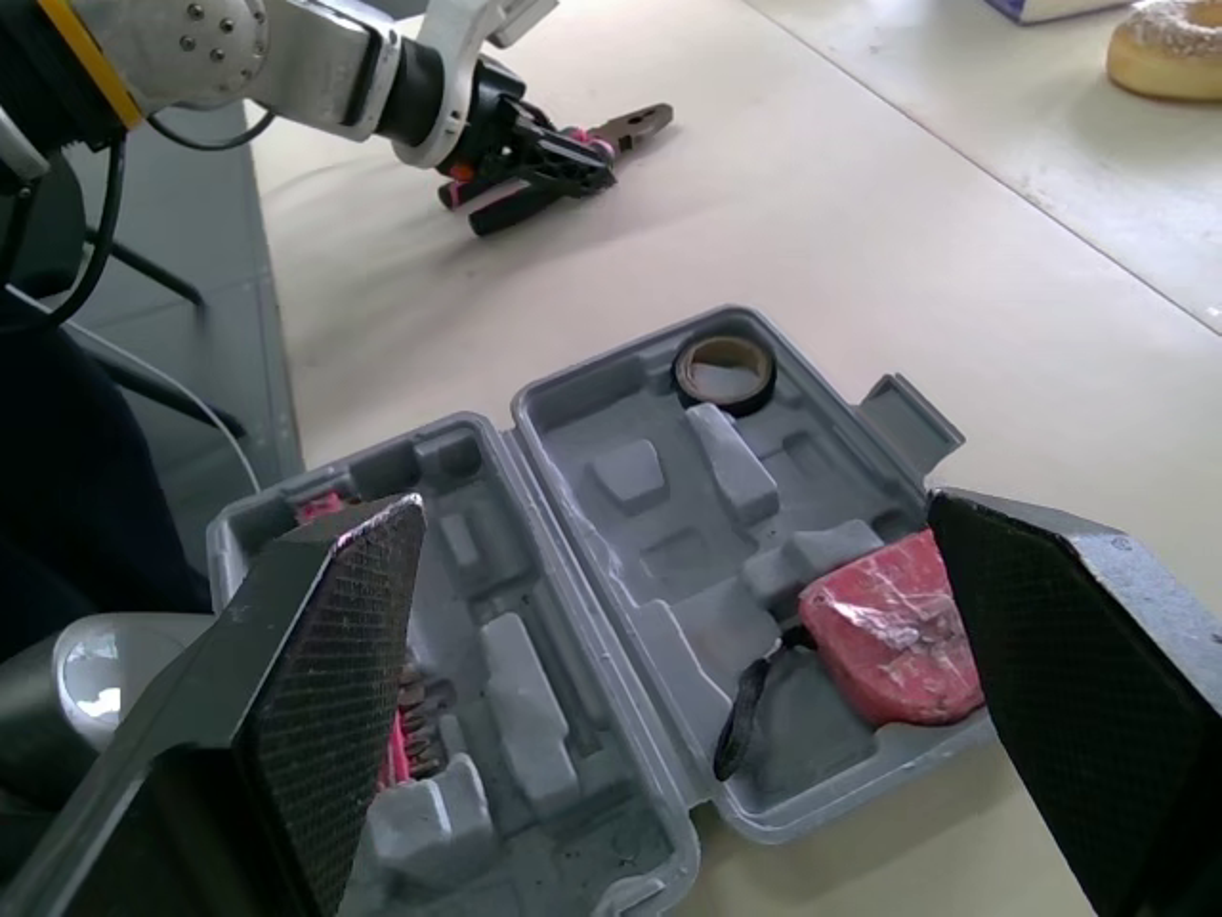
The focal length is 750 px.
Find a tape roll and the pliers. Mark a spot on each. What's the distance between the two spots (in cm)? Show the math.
Tape roll: pixel (728, 371), depth ~ 32.4 cm
Pliers: pixel (562, 163), depth ~ 41.4 cm
Offset across the image ~ 14.9 cm
Depth offset = 41.4 - 32.4 = 9.0 cm
Straight-line distance = sqrt(offset across the image**2 + depth offset**2) = sqrt(14.9**2 + 9.0**2) = 17.4 cm
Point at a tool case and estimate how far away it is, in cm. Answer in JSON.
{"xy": [617, 558], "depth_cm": 27.8}
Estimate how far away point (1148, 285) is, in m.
0.350
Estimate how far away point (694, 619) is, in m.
0.259
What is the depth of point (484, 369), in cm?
35.4
